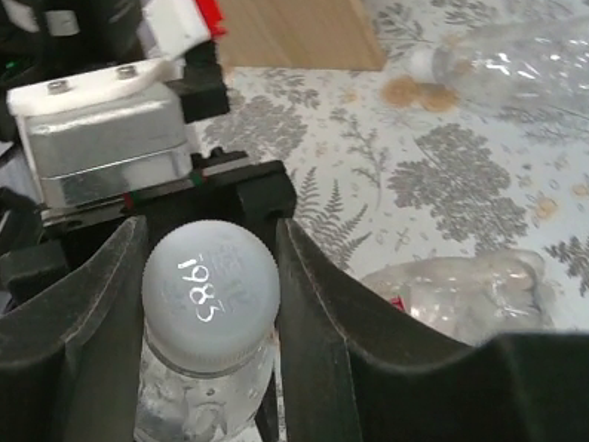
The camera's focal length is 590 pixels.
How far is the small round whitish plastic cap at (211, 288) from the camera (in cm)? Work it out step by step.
Real size ≈ 3.5 cm
Edge pixels: (211, 221), (211, 373)
Size in pixels = 373 − 221 = 152 px
Depth = focal length × real size ÷ size in pixels = 590 × 3.5 ÷ 152 = 13.6 cm
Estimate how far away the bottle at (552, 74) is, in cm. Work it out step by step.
Real size ≈ 6.3 cm
Edge pixels: (552, 22), (552, 104)
Size in pixels = 104 − 22 = 82 px
Depth = focal length × real size ÷ size in pixels = 590 × 6.3 ÷ 82 = 45.3 cm
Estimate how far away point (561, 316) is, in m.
0.373
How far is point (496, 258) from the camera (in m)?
0.355
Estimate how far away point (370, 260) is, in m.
0.468
